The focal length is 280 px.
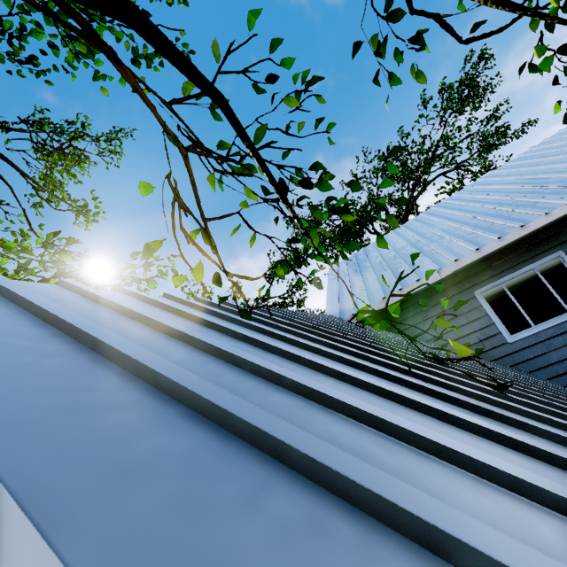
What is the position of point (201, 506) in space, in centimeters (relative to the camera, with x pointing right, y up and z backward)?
(-14, -39, -50)

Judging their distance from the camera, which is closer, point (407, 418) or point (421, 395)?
point (407, 418)

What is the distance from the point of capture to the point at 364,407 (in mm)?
1096

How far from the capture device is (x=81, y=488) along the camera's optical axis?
47cm

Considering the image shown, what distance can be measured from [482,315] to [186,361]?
7.93m

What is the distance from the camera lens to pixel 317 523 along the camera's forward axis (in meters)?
0.53

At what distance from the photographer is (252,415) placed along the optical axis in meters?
0.77

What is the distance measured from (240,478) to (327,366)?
42.4 inches

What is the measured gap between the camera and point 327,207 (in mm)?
2494

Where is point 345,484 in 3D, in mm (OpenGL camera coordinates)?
(134, -437, -617)

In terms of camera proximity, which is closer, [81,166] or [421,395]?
[421,395]

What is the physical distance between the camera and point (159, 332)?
1.54m

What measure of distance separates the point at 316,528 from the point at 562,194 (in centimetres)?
925

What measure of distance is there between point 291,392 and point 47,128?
12.5m

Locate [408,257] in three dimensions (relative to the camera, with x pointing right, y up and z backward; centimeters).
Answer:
(399, 83, -903)

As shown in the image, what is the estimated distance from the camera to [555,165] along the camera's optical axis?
818 cm

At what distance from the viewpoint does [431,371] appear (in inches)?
103

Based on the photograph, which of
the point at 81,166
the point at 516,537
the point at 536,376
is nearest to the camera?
the point at 516,537

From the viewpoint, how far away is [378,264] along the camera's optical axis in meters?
10.2

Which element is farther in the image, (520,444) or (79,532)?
(520,444)

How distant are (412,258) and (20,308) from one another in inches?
110

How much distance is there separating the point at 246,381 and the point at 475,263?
7.91 meters

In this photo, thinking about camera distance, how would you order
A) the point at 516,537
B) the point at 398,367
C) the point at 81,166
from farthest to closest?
the point at 81,166 → the point at 398,367 → the point at 516,537
